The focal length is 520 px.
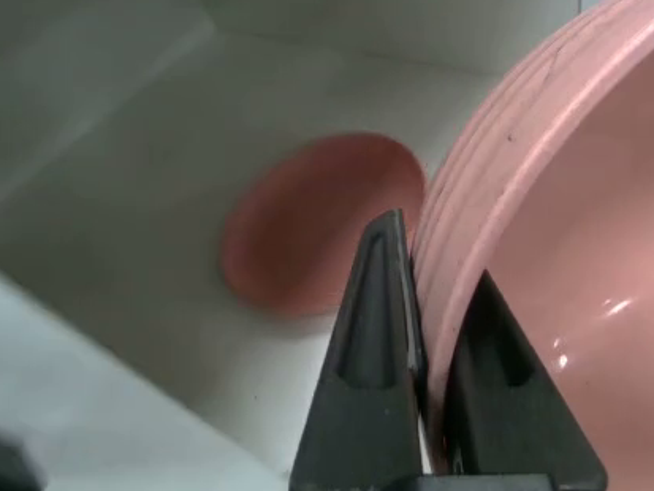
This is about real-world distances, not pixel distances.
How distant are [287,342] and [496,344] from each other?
0.981 feet

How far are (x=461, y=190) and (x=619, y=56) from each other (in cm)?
3.2

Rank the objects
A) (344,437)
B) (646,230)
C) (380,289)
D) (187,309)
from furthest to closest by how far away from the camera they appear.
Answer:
(187,309) → (646,230) → (380,289) → (344,437)

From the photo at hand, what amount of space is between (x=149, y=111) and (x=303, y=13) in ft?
0.717

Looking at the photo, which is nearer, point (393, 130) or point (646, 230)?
point (646, 230)

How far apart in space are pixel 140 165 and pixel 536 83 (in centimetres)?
54.3

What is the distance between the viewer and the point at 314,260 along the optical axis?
394 mm

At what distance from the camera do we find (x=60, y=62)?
0.641m

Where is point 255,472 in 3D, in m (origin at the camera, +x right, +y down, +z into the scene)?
(-0.040, 0.127, 0.289)

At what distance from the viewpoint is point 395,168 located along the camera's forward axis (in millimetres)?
419

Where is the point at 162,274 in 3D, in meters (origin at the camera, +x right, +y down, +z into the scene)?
(-0.139, 0.025, 0.451)

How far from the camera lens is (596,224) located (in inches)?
5.83

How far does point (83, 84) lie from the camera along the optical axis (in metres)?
0.670

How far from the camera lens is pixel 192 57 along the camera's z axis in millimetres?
711

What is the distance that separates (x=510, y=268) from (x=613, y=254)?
3.8 centimetres

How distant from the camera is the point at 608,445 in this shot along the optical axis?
14.5cm

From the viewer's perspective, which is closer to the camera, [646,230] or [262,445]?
[646,230]

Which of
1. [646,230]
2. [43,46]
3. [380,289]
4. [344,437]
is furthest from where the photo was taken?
[43,46]

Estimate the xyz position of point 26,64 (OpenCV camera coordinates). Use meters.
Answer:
(-0.341, -0.206, 0.616)

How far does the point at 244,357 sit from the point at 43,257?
0.838 feet

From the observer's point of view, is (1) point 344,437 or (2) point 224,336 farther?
(2) point 224,336

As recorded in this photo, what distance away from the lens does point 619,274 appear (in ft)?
0.507

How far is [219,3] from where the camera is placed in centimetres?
71.3
